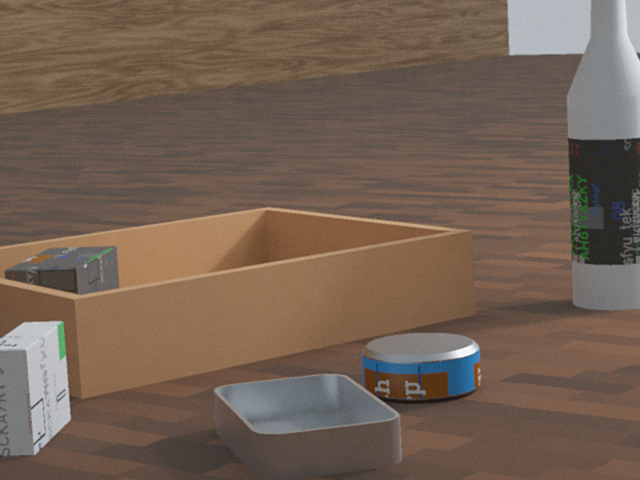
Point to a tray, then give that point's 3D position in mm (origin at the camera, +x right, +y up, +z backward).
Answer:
[306,413], at (-9, -120, -1190)

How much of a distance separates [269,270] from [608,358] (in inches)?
10.84

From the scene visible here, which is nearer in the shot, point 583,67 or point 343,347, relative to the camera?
point 343,347

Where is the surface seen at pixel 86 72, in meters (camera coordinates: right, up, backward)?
(-0.653, 0.468, -4.826)

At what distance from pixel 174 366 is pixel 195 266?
1.182 feet

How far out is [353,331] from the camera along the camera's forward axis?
1.439 m

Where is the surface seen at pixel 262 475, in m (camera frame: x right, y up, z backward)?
(-0.035, -0.143, -1.046)

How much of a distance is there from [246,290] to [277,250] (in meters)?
0.359

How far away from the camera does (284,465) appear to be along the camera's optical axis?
104.1 cm

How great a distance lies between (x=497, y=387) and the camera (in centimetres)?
125.0

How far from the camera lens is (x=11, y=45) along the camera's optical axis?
4606mm

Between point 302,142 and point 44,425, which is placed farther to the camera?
point 302,142

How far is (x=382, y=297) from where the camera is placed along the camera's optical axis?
145.5 cm

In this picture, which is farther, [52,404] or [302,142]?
[302,142]

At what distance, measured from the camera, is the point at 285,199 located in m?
2.426

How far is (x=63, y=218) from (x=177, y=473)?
1.312 m

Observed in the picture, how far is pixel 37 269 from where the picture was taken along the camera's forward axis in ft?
4.680

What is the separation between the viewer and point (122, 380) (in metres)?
1.302
